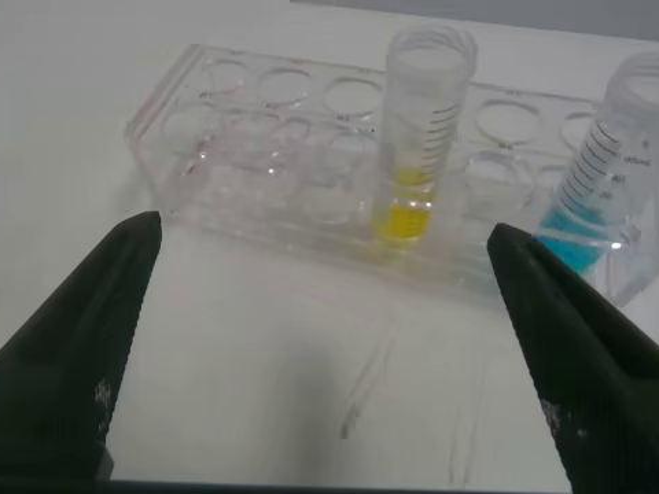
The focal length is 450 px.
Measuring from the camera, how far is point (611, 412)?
78 millimetres

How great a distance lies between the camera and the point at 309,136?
11.06 inches

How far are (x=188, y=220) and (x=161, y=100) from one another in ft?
0.405

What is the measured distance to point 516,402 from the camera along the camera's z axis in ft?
0.701

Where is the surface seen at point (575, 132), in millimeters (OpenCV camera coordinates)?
(157, -73, 301)

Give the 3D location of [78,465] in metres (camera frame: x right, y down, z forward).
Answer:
(-0.038, 0.033, 0.063)

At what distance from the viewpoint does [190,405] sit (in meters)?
0.211

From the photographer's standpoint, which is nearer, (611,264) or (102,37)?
(611,264)

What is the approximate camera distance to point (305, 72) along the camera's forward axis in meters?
0.350

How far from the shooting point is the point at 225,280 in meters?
0.249

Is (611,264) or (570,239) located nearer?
(570,239)

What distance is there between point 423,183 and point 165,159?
7.29 inches

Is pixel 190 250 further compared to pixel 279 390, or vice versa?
pixel 190 250

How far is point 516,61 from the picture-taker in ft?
1.136

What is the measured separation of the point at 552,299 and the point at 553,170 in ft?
0.698

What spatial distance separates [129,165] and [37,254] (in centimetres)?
8.5

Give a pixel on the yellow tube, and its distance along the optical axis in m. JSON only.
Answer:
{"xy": [419, 144], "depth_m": 0.193}

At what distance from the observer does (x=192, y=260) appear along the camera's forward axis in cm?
25.6
